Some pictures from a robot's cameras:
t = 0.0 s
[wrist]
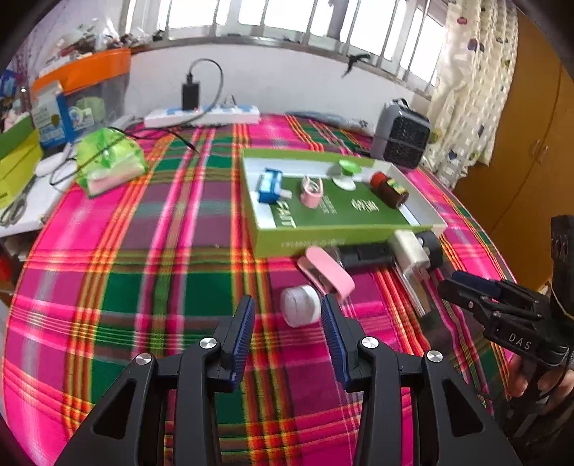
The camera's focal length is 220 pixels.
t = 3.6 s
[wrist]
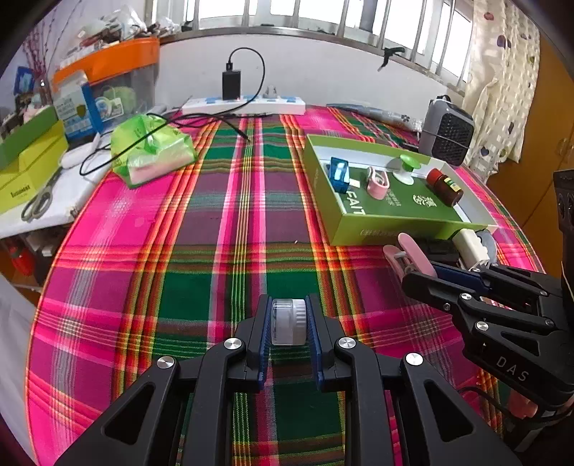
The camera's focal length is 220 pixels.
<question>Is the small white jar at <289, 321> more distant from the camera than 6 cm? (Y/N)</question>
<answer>Y</answer>
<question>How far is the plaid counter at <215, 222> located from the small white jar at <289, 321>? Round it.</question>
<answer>11 cm</answer>
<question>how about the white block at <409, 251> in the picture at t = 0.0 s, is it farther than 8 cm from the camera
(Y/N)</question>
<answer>Y</answer>
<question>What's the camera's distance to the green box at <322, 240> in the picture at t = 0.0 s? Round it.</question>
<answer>18 cm</answer>
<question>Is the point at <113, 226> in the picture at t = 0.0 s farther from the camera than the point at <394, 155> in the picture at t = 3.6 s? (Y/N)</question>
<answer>N</answer>
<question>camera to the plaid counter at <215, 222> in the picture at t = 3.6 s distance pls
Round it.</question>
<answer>18 cm</answer>
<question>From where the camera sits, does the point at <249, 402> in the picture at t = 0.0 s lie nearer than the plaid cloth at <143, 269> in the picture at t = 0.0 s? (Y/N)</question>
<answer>Y</answer>
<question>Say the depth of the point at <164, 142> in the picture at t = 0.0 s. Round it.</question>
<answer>31 cm</answer>
